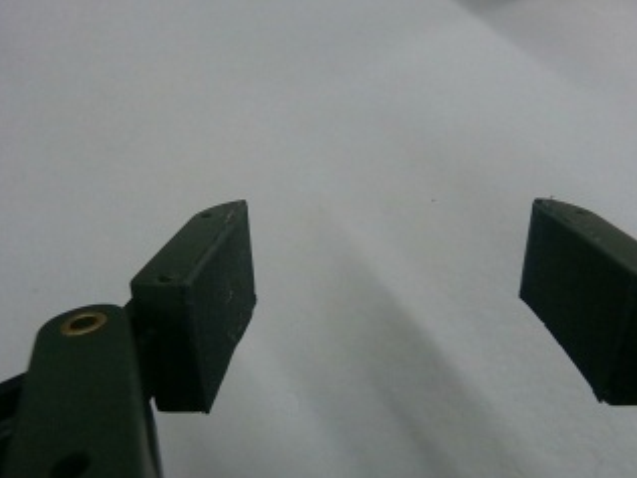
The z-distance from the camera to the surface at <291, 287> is 15.2 cm.
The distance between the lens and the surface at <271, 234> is 16.2 cm.
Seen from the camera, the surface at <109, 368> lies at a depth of 6.3 cm.
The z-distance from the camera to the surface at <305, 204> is 16.8 cm.
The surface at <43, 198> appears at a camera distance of 17.1 cm.
